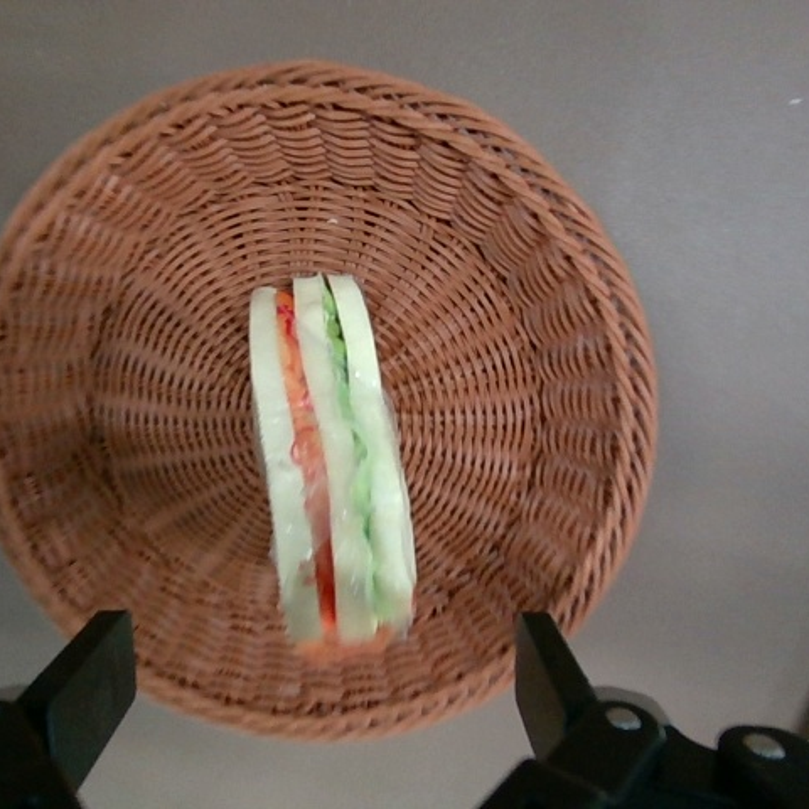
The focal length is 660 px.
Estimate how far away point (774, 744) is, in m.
0.09
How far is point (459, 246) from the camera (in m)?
0.29
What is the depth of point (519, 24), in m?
0.28
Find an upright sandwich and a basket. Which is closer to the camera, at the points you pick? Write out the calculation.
Upright sandwich: at (332, 464), depth ≈ 23.7 cm
Basket: at (88, 337), depth ≈ 30.8 cm
Comparison: 23.7 < 30.8
Closer: upright sandwich
